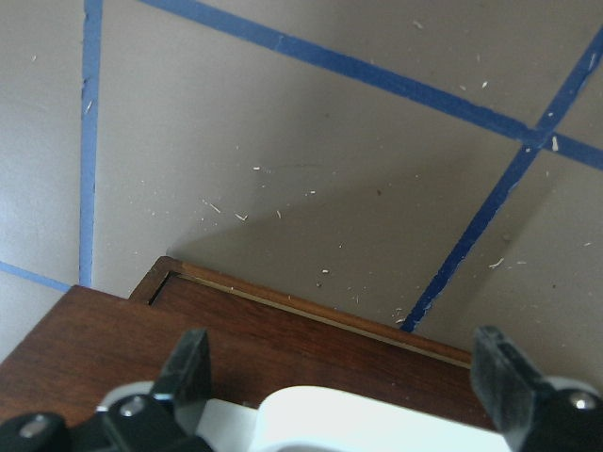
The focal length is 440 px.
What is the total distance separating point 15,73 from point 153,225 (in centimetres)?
11.9

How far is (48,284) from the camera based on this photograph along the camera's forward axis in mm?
352

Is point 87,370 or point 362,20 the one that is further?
point 362,20

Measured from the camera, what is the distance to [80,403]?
0.154 m

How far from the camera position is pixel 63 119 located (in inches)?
10.52

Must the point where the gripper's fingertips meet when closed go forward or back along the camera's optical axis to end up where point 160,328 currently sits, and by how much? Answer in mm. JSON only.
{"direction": "forward", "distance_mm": 34}

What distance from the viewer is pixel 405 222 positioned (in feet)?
0.873

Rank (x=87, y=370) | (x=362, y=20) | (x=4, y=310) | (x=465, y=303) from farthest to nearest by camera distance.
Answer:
(x=4, y=310), (x=465, y=303), (x=362, y=20), (x=87, y=370)

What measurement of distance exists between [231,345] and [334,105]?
136 millimetres

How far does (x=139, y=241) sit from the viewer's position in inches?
12.23

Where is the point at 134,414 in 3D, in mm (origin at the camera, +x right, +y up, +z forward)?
(-38, -41, 95)

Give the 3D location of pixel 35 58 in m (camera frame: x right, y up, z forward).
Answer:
(-0.156, 0.095, 0.249)

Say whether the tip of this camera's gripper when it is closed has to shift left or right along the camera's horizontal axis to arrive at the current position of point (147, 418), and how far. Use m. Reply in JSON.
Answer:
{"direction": "left", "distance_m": 0.046}

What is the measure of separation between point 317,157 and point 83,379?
15.9cm

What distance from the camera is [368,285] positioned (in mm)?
298

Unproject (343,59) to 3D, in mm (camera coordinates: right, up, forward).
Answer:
(17, 83, 222)

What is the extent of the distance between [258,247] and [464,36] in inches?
6.83

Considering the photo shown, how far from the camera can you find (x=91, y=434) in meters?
0.096

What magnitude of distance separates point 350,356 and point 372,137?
0.140 metres

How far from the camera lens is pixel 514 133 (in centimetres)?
22.7

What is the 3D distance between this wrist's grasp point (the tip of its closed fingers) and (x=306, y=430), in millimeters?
49

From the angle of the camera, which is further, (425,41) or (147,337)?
(425,41)

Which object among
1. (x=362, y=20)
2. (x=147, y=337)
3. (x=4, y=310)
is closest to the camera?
(x=147, y=337)

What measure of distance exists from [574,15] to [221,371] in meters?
0.227

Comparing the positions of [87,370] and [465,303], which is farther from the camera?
[465,303]

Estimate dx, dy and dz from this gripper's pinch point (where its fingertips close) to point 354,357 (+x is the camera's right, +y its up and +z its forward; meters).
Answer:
(0.018, -0.047, 0.126)

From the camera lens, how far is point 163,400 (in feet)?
0.355
